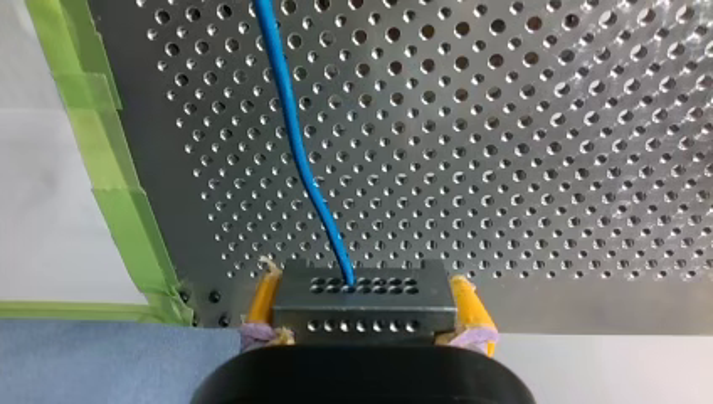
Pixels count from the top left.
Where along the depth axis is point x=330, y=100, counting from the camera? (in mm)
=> 330
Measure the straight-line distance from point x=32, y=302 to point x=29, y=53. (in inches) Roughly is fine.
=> 10
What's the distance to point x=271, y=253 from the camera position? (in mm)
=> 413
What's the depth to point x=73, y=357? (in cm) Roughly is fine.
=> 59
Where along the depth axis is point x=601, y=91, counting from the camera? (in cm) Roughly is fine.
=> 31
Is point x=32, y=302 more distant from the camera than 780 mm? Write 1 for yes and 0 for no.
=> 0
